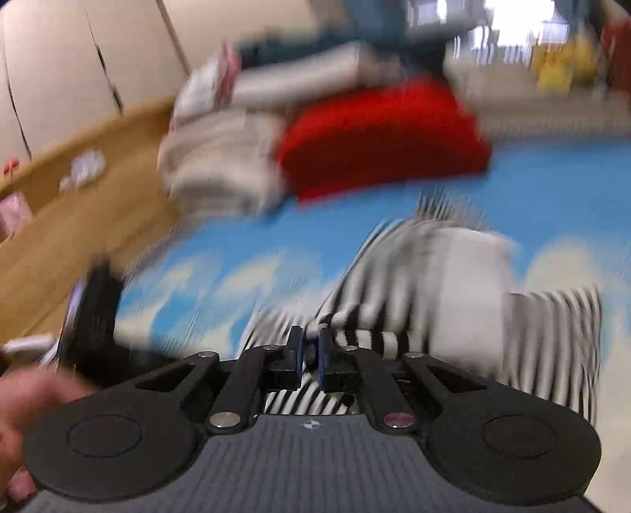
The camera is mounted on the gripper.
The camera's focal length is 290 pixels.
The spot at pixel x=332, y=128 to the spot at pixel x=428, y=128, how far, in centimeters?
around 23.1 cm
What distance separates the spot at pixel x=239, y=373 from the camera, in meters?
around 0.077 m
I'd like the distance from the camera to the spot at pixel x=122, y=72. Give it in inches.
around 39.5 in
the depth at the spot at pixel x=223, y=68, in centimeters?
around 81.8 cm
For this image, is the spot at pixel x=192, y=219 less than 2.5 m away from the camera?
yes
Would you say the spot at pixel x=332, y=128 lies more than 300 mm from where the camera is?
yes
